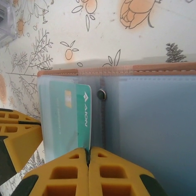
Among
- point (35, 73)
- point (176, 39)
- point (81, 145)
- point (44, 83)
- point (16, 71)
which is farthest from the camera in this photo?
point (16, 71)

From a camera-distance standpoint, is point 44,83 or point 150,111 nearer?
point 150,111

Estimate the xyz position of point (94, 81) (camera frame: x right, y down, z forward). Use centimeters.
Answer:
(-0.2, -1.0, 10.0)

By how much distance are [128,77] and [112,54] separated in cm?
1.8

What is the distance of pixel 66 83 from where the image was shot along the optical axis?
0.100 m

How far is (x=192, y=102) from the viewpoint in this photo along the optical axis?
0.069 meters

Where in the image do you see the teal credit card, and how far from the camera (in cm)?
(75, 118), 9.6 cm

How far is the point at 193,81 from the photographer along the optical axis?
0.223ft

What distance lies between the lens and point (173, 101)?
0.242ft

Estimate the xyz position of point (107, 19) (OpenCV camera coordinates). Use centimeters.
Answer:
(0.6, -4.5, 9.2)

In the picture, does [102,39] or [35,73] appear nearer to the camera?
[102,39]

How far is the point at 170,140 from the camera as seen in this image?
0.076m

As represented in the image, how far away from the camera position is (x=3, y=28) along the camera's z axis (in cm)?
18.8

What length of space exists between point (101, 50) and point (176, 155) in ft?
0.224

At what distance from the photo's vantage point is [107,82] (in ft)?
0.316

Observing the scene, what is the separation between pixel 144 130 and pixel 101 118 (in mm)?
27

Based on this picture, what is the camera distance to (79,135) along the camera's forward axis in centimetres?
9.5

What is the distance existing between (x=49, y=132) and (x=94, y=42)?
0.078 m
